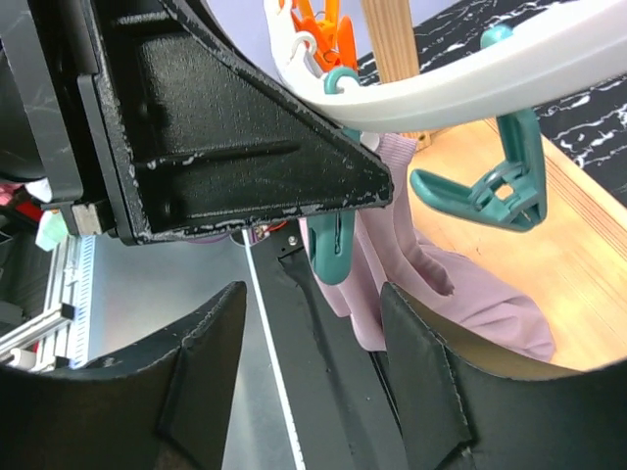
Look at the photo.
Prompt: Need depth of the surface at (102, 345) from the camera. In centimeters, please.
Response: Approximately 66 cm

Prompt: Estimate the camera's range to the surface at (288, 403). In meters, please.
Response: Approximately 0.48 m

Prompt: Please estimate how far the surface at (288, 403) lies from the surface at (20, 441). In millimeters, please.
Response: Approximately 476 mm

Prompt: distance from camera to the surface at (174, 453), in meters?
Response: Approximately 0.08 m

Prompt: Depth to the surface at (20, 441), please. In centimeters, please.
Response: Approximately 4 cm

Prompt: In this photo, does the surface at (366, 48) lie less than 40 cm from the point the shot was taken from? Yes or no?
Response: No

